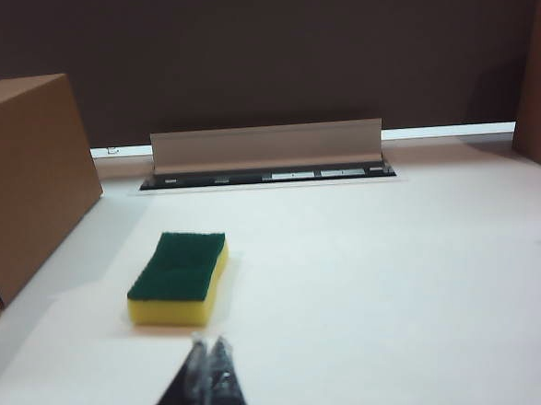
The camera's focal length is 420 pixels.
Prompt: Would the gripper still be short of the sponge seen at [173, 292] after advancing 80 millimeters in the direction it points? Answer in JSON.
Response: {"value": true}

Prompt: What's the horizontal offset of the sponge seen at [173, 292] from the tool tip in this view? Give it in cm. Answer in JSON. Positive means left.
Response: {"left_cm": 6.3}

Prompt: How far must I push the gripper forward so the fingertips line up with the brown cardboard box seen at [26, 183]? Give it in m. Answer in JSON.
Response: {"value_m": 0.310}

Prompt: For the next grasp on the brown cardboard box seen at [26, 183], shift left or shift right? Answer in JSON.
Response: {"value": "left"}

